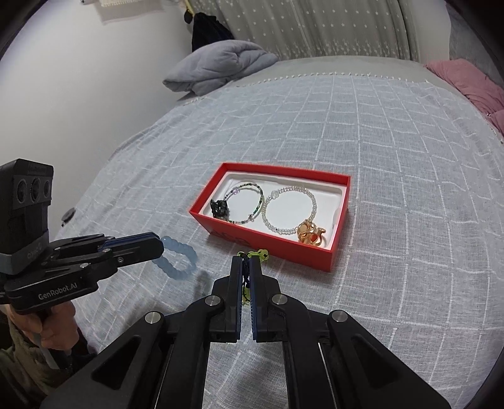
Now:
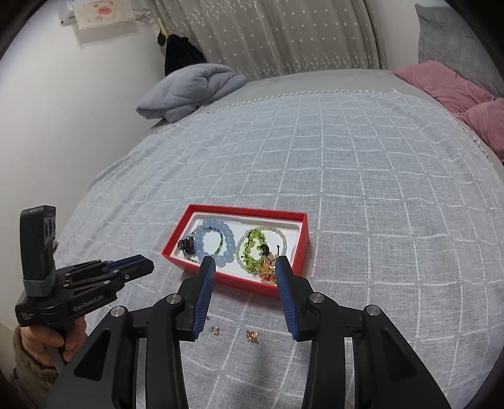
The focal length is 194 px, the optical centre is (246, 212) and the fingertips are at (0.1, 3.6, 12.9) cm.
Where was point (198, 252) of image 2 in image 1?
[229, 214]
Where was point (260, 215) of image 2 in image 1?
[300, 176]
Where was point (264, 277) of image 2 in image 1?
[304, 238]
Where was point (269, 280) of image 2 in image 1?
[308, 242]
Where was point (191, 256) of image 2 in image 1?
[220, 217]
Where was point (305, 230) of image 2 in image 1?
[347, 195]
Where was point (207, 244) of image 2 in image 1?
[240, 204]
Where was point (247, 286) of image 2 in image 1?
[284, 248]
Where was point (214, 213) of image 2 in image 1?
[249, 172]
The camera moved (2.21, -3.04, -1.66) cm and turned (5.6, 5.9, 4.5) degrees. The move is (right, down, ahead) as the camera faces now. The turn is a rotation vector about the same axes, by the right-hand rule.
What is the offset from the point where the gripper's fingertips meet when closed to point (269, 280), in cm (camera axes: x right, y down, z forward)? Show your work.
Same point in image 1: (308, 242)
Lens distortion: too large to triangulate
Depth by eye ≈ 20.6 cm
Right of the camera ≈ 2.5 cm
Down from the camera ≈ 7.6 cm
From the fingertips = (right, down, depth) - fingertips = (2.5, 7.6, 20.6) - (0.1, 3.6, 12.9) = (2.4, 4.0, 7.7) cm
Is that point where the fingertips would close? no
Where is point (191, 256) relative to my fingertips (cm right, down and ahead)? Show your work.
Same point in image 1: (220, 217)
Lens distortion: too large to triangulate
Depth by eye ≈ 26.6 cm
Right of the camera ≈ -8.0 cm
Down from the camera ≈ 6.4 cm
From the fingertips = (right, down, depth) - fingertips = (-8.0, 6.4, 26.6) - (0.1, 3.6, 12.9) = (-8.1, 2.8, 13.7) cm
Is that point where the fingertips would close? no
